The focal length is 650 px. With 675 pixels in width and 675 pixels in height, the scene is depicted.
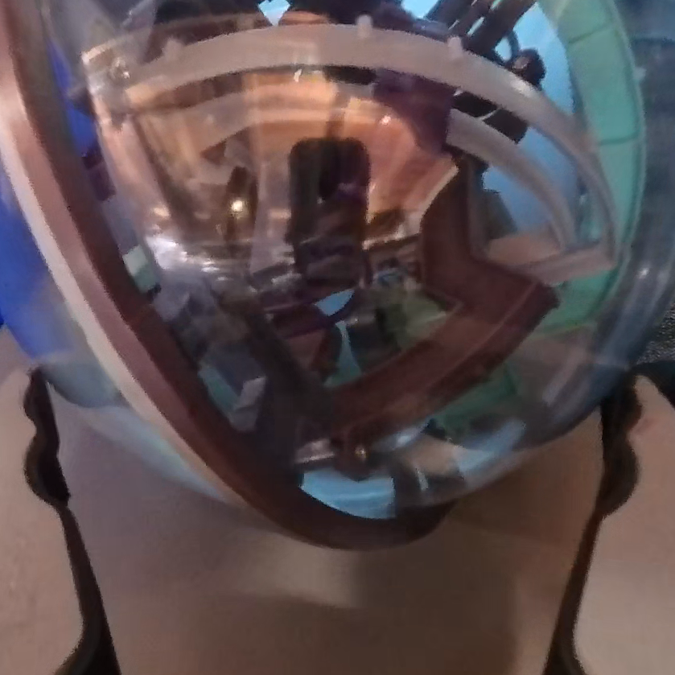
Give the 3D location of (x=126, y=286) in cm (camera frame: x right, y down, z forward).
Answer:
(-2.7, -0.5, 8.4)

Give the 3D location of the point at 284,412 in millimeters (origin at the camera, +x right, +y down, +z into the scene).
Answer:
(-8, 12, 95)

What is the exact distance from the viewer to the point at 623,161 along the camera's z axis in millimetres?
104

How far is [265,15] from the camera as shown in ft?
0.312

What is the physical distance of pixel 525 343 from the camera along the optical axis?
104 mm

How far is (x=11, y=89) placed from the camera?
3.28 inches

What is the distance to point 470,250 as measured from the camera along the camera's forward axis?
0.099 meters

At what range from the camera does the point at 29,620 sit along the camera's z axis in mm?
70

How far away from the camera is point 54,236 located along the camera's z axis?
0.270ft

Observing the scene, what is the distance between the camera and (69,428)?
22.3 centimetres

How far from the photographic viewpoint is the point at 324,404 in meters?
0.097
